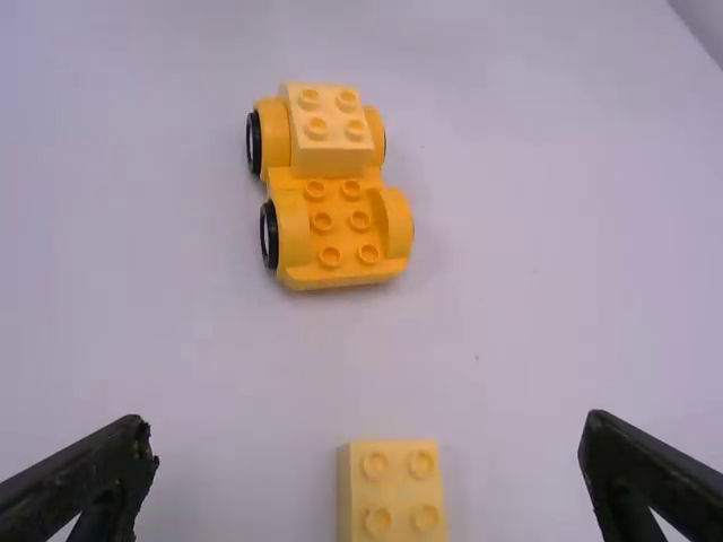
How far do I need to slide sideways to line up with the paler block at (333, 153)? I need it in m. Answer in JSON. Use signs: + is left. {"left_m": 0.013}
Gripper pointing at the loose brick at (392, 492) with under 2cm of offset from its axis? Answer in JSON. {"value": false}
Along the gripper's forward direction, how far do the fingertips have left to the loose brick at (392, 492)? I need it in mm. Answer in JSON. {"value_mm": 27}
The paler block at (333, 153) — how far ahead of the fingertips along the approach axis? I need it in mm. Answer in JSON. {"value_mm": 110}
